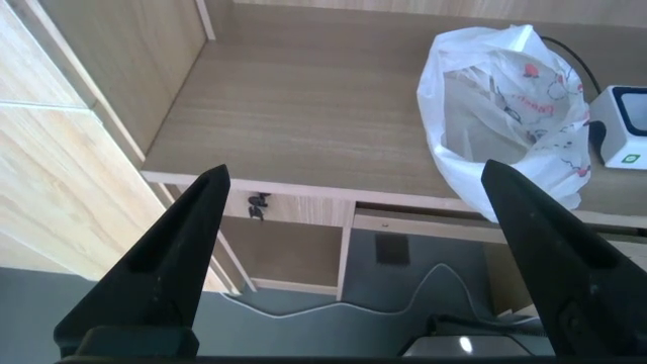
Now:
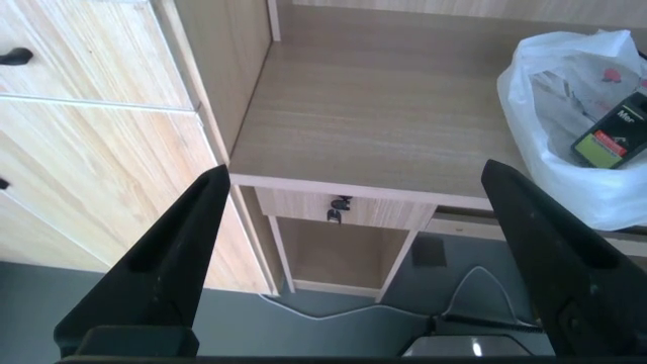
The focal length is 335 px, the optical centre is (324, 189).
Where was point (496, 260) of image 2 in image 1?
[459, 257]
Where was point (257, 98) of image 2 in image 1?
[182, 96]
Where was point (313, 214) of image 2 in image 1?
[238, 211]
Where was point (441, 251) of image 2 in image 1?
[405, 249]
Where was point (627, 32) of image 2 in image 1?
[530, 27]
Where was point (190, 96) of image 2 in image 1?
[80, 93]
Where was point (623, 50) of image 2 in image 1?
[529, 44]
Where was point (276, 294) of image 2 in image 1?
[237, 293]
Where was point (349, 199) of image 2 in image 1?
[266, 196]
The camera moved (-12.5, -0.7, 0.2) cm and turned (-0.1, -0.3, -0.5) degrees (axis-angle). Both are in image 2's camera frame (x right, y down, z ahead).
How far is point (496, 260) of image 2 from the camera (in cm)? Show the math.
Same point in image 1: (459, 257)
Lens distortion: small
Corrected for the turn = (459, 257) rotated by (0.1, 0.3, 0.5) degrees = (460, 258)
Disparity in x = 460 - 496 = -36 px
Pixels from centre = 460 - 324 = 136 px
Depth = (focal length * move right - pixels from centre * move ahead) / disparity = (335 * (-12.5) - 136 * 0.2) / (-36) = (-4187.5 - 27.2) / (-36) = -4214.7 / (-36) = 117.1 cm
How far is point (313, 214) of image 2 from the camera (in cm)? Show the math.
Same point in image 1: (238, 211)
Lens distortion: small
Corrected for the turn = (238, 211) rotated by (0.1, 0.3, 0.5) degrees = (240, 210)
Disparity in x = 240 - 313 = -73 px
Pixels from centre = 240 - 324 = -84 px
Depth = (focal length * move right - pixels from centre * move ahead) / disparity = (335 * (-12.5) - (-84) * 0.2) / (-73) = (-4187.5 - (-16.8)) / (-73) = -4170.7 / (-73) = 57.1 cm
